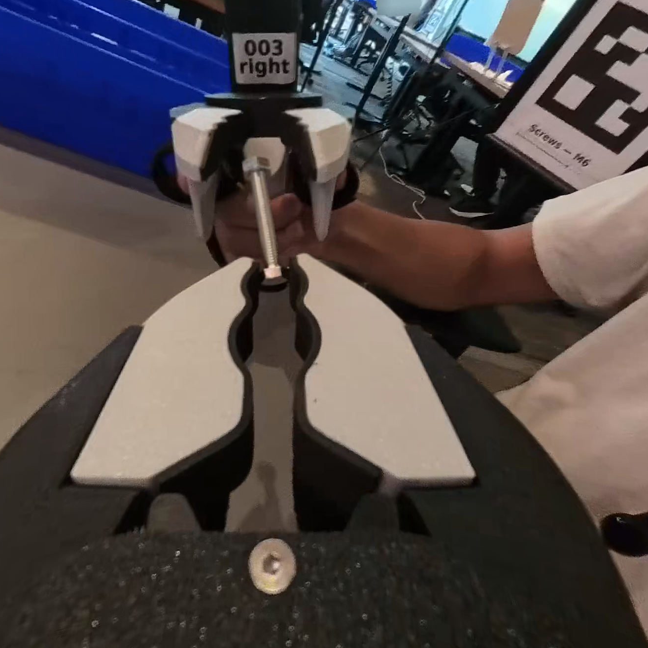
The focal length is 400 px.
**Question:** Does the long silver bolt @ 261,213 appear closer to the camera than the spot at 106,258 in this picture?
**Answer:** yes

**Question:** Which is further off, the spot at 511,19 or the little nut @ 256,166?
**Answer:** the spot at 511,19

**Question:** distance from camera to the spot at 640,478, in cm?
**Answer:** approximately 34.2 cm

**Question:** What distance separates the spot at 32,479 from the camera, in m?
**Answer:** approximately 0.060 m

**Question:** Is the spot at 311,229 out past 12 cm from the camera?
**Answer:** yes

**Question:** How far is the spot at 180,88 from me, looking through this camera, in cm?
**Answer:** approximately 29.6 cm

